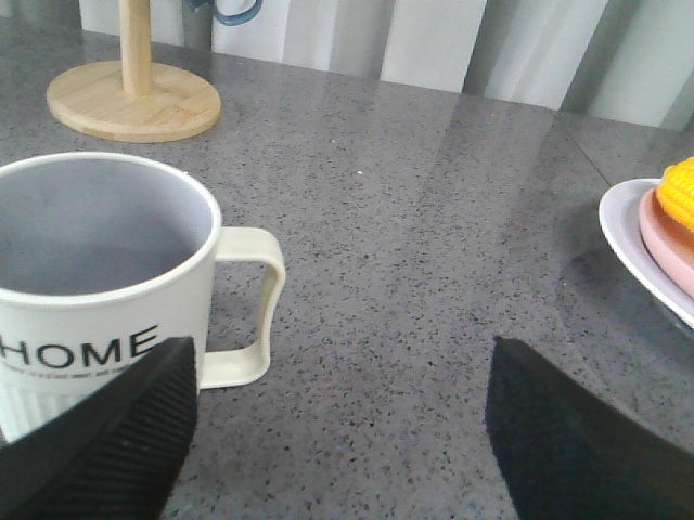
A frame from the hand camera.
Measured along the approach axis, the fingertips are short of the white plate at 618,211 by 0.26 meters.
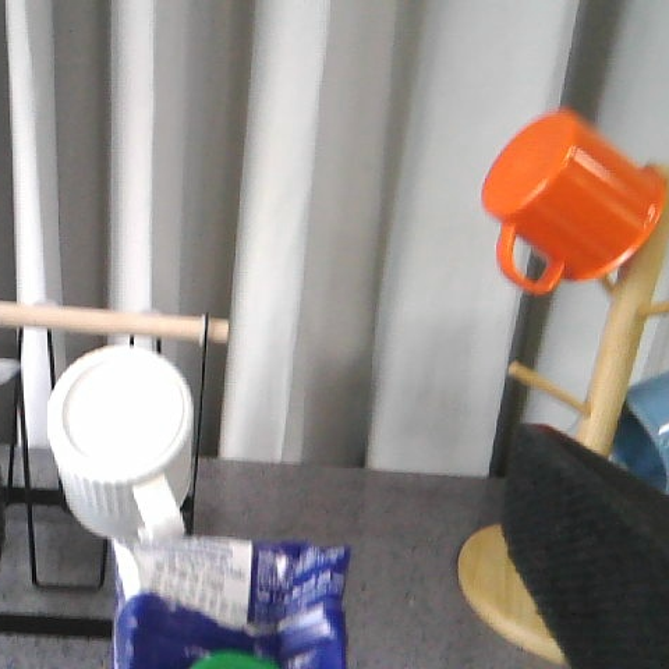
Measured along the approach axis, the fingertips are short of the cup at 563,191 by 0.26 meters.
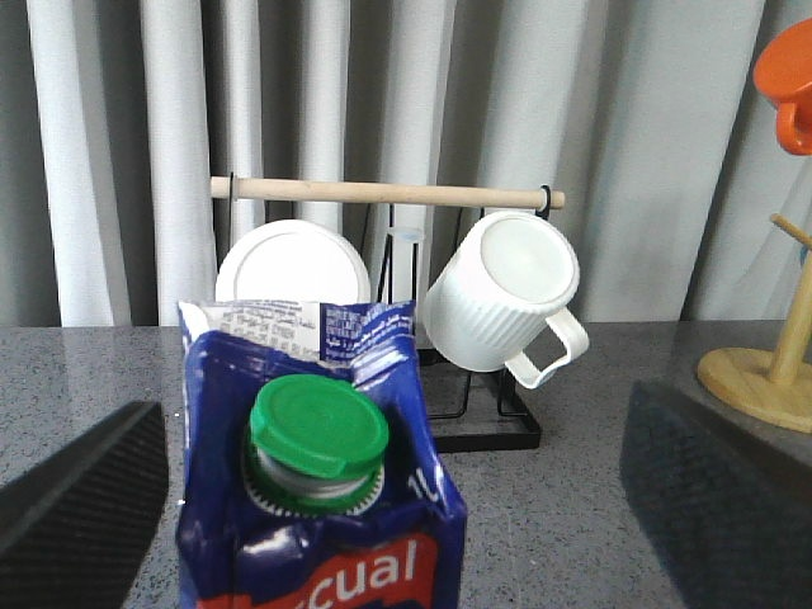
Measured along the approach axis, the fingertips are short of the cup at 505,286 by 0.25 meters.
